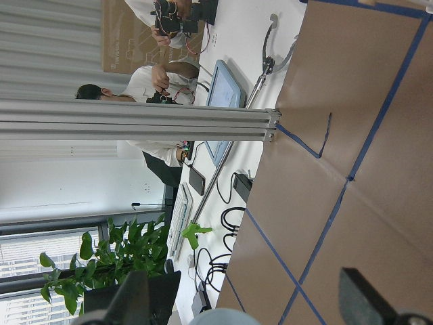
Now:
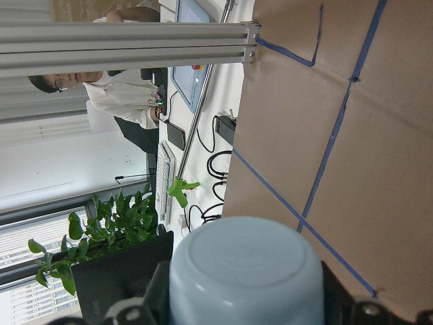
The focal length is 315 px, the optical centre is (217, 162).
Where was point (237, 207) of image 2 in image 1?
[243, 260]
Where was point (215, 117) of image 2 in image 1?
[234, 174]
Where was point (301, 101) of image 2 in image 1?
[307, 184]
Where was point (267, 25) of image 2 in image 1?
[287, 115]
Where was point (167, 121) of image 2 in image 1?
[190, 166]
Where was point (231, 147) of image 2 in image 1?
[244, 205]
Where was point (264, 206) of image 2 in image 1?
[267, 266]
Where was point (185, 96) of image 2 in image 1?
[210, 149]
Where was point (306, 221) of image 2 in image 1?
[302, 288]
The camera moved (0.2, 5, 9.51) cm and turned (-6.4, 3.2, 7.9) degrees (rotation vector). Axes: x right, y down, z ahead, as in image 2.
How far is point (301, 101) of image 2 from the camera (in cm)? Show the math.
Match in image 1: (307, 184)
Lens distortion: small
Without the rotation = (307, 184) rotated by (6.4, -3.2, -7.9) degrees = (288, 138)
Parallax in y = 138 - 101 = 37 px
Pixels from centre = 138 - 162 = -24 px
Depth = (focal length * move down - pixels from centre * move ahead) / parallax = (315 * 5 - (-24) * 9.51) / 37 = (1575 - (-228.24)) / 37 = 1803.24 / 37 = 48.7 cm
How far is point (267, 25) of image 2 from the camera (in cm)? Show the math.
Match in image 1: (287, 115)
Lens distortion: small
Without the rotation = (287, 115) rotated by (6.4, -3.2, -7.9) degrees = (261, 71)
Parallax in y = 71 - 25 = 46 px
Pixels from centre = 71 - 162 = -91 px
Depth = (focal length * move down - pixels from centre * move ahead) / parallax = (315 * 5 - (-91) * 9.51) / 46 = (1575 - (-865.41)) / 46 = 2440.41 / 46 = 53.1 cm
